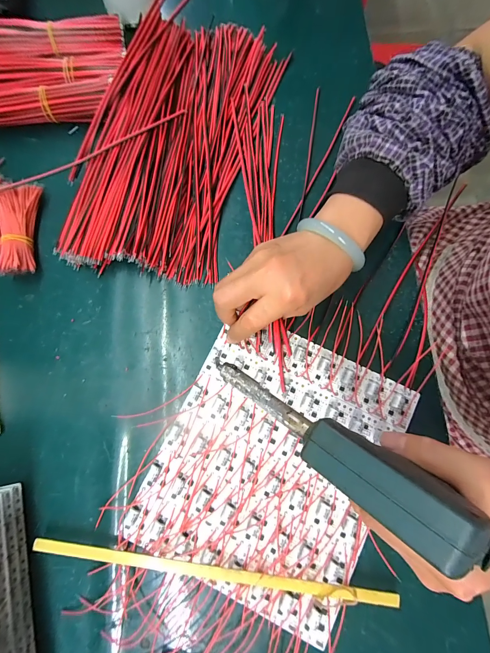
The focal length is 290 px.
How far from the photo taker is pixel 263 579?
0.25 meters

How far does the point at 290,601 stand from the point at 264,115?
0.50 meters

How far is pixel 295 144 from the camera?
338mm

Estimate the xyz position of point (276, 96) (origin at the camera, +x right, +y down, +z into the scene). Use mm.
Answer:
(37, -274, 347)

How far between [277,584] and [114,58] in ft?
1.81

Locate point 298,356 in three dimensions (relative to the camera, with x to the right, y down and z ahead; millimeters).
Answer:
(52, 29, 287)

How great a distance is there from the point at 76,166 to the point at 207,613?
450mm

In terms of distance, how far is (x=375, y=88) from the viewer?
292 millimetres

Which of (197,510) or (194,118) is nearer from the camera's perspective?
(197,510)

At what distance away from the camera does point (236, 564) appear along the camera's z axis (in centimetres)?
25.9

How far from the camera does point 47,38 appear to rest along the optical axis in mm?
315

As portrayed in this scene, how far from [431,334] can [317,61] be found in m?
0.36

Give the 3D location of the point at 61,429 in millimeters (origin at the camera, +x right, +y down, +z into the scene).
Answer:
(-180, 101, 278)

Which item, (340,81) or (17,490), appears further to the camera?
(340,81)

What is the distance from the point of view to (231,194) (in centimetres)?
32.3

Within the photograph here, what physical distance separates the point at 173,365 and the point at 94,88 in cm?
31.8

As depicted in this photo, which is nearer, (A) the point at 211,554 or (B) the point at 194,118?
(A) the point at 211,554

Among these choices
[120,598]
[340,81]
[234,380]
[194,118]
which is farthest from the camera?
[340,81]

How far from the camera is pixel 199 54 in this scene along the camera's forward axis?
1.081 ft

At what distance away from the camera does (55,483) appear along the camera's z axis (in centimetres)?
26.7

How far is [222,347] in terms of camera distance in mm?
295

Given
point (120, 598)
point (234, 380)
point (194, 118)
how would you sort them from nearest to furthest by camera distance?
point (234, 380) < point (120, 598) < point (194, 118)

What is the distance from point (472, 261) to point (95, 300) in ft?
1.32
